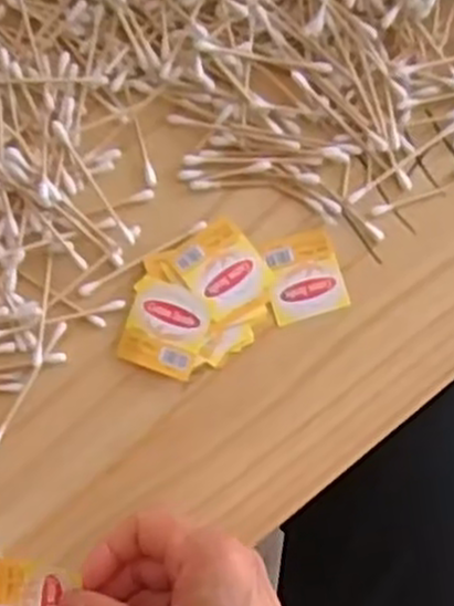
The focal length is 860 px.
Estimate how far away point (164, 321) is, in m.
0.423
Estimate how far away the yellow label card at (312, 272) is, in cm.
43.8
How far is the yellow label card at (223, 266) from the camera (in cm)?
43.0
